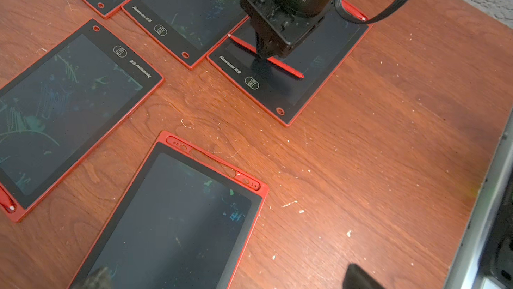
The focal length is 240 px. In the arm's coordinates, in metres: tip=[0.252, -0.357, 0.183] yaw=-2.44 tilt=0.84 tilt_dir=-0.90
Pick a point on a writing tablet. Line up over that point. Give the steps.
Writing tablet: at (186, 10)
Spot straight below the gripper: (225, 250)
Error right in the image ≈ -0.057 m
Error up in the image ≈ 0.295 m
Image right, in the arm's axes = (cos(yaw), sin(yaw)) = (cos(-2.44), sin(-2.44)) = (-0.764, -0.645)
Image up, in the arm's axes = (-sin(yaw), cos(yaw)) = (0.645, -0.764)
Move = error right × image right + error up × image up = -0.057 × (-0.764, -0.645) + 0.295 × (0.645, -0.764) = (0.234, -0.189) m
New position = tip + move = (0.252, -0.357) + (0.234, -0.189) = (0.486, -0.546) m
Length of the move = √(0.234² + (-0.189)²) = 0.301 m
Lined up before moving (within 0.02 m)? 0.301 ≥ 0.02, so no
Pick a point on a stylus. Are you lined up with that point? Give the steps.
Stylus: at (238, 41)
Spot straight below the gripper: (225, 250)
Error right in the image ≈ 0.017 m
Error up in the image ≈ 0.245 m
Image right, in the arm's axes = (cos(yaw), sin(yaw)) = (cos(-2.44), sin(-2.44)) = (-0.764, -0.645)
Image up, in the arm's axes = (-sin(yaw), cos(yaw)) = (0.645, -0.764)
Move = error right × image right + error up × image up = 0.017 × (-0.764, -0.645) + 0.245 × (0.645, -0.764) = (0.145, -0.198) m
New position = tip + move = (0.252, -0.357) + (0.145, -0.198) = (0.397, -0.555) m
Length of the move = √(0.145² + (-0.198)²) = 0.245 m
Lined up (within 0.02 m)? 0.245 ≥ 0.02, so no
